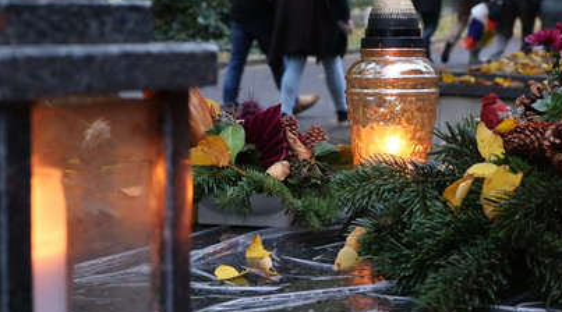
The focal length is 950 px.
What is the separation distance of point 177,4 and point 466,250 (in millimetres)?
17720

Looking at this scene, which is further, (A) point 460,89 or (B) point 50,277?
(A) point 460,89

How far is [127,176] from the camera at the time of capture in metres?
1.42

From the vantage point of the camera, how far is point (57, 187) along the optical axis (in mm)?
1302

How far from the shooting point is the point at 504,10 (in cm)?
1325

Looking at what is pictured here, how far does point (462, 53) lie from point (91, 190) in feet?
67.3

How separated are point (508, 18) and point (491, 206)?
442 inches

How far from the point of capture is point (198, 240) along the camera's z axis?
3380 millimetres

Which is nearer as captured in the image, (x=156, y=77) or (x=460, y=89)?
(x=156, y=77)

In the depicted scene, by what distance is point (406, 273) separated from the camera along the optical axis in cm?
258

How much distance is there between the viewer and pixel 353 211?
10.8 feet

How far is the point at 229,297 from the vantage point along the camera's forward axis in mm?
2607

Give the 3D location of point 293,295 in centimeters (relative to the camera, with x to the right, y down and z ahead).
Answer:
(3, 39, 261)

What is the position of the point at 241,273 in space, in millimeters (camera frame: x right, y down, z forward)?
(-117, 355, 2850)

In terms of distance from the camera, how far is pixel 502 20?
43.6 feet

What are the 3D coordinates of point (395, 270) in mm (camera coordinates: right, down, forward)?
(325, 327, 2680)

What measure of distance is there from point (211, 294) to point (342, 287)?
378 millimetres

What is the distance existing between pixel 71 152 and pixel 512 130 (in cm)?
182

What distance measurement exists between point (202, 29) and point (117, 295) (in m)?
18.3

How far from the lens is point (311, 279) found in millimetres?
2811

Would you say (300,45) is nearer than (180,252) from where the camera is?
No

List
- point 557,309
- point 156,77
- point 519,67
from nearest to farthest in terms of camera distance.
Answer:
1. point 156,77
2. point 557,309
3. point 519,67

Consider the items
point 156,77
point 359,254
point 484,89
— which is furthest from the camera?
point 484,89
